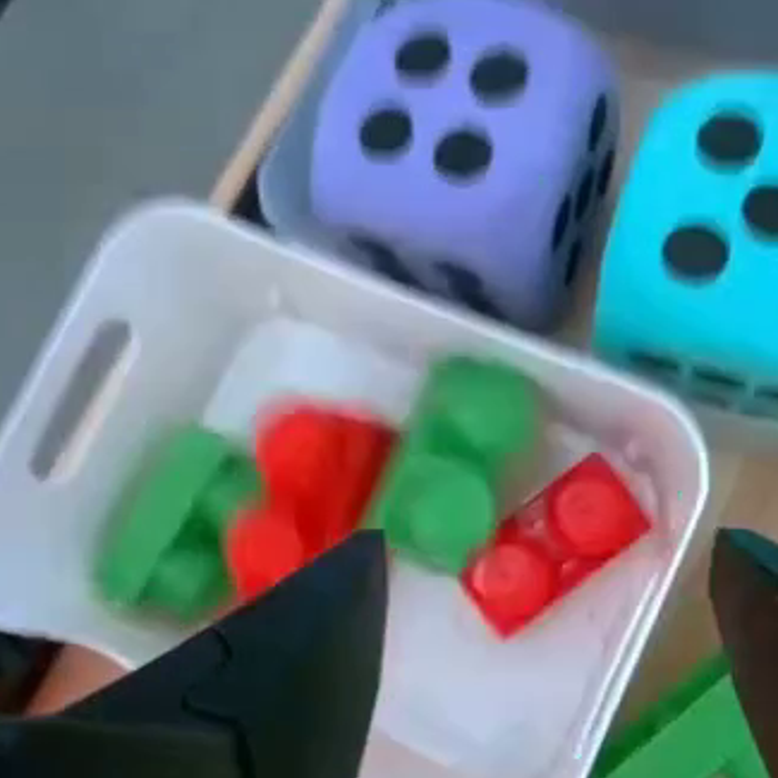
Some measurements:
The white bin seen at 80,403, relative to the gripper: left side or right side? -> left
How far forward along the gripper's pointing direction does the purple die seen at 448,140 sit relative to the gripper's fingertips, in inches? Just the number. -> 5.4
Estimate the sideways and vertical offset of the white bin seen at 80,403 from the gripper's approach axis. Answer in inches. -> left 5.8 and down 1.0
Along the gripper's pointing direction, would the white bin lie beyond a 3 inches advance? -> yes
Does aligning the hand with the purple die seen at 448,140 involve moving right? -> no
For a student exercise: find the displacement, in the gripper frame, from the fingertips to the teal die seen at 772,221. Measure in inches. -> right 2.4, up 1.5 and forward 4.2
